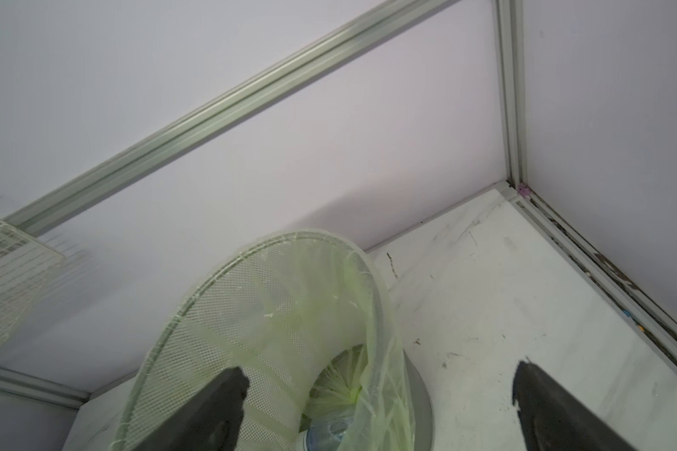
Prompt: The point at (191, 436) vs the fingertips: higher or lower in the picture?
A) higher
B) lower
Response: B)

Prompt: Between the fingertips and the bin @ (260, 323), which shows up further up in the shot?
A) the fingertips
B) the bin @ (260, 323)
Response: B)

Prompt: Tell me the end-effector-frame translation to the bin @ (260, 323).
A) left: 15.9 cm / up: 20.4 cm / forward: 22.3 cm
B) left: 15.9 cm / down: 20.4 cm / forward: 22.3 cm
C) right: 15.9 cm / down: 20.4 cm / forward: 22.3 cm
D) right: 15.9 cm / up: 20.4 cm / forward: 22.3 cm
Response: B)

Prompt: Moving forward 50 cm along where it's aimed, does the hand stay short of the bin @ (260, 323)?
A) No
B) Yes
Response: A)

